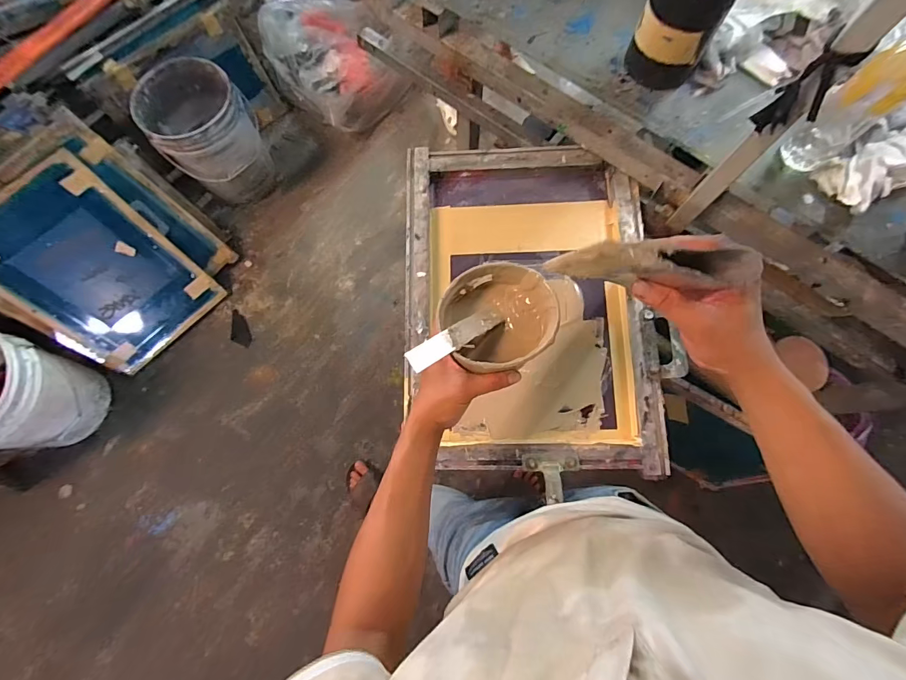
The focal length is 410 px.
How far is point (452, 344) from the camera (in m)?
0.40
